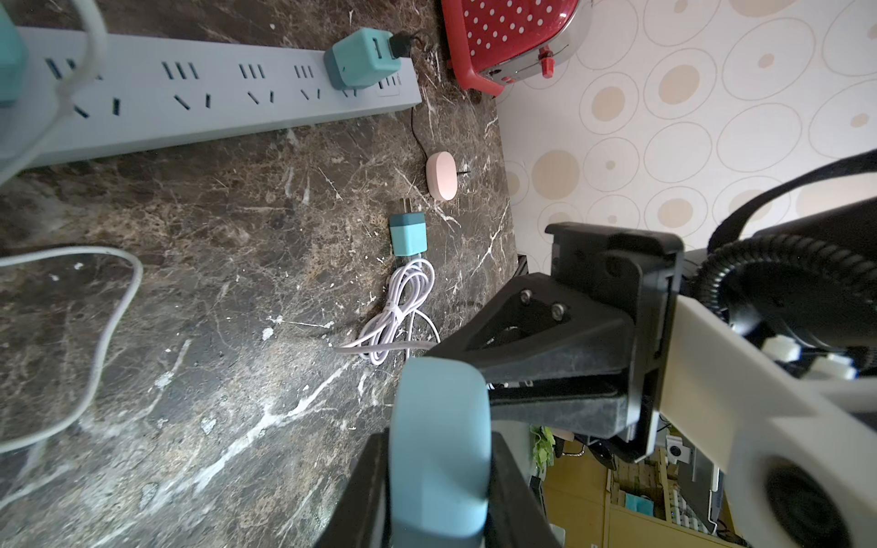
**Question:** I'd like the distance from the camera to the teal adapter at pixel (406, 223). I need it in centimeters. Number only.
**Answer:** 33.9

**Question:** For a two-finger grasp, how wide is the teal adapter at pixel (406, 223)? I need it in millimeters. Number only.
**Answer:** 41

